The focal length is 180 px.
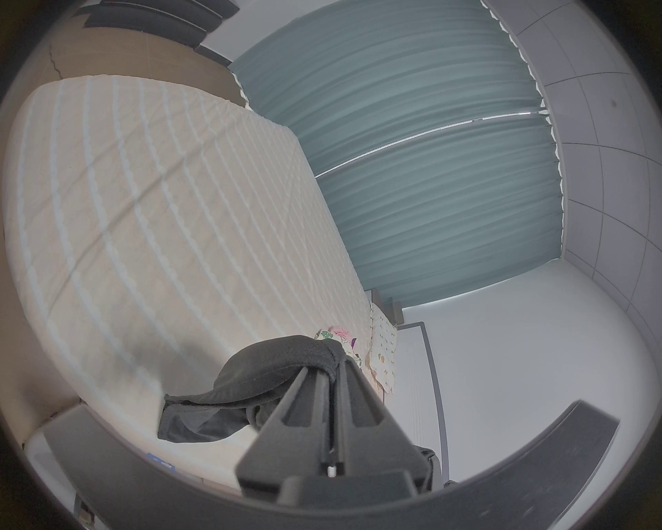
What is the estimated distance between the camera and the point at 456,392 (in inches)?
37.36

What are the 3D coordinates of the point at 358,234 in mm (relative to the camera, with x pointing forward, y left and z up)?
(1743, -273, 303)

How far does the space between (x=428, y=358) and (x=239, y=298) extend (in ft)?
5.113

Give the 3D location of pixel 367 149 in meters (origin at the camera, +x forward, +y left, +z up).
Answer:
(1.361, -0.321, 0.987)

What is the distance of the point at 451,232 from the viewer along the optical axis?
1.508 metres

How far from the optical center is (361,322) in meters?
1.222

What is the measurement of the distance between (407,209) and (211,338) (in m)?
1.674

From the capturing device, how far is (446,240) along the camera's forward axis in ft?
5.113

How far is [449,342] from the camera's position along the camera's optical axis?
1.353 m

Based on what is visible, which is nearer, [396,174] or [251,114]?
[251,114]

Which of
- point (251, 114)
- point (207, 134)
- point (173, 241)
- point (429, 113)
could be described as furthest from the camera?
point (429, 113)

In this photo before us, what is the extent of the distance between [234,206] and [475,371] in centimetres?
178.6

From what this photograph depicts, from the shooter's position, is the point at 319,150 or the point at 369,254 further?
the point at 369,254

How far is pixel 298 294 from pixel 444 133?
1702 mm

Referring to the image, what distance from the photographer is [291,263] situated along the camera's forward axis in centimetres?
66.1

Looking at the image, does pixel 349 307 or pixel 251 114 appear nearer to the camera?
pixel 251 114

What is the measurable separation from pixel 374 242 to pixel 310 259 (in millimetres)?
1086

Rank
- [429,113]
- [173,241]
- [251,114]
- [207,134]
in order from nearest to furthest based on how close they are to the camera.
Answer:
[173,241] → [207,134] → [251,114] → [429,113]

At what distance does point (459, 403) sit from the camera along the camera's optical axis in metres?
0.873

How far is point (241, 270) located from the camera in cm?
43.6

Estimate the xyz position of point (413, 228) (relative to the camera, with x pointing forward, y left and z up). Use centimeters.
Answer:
(158.9, -78.5, 34.3)

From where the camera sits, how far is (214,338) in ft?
1.028

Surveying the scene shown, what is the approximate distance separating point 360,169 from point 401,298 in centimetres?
146.1
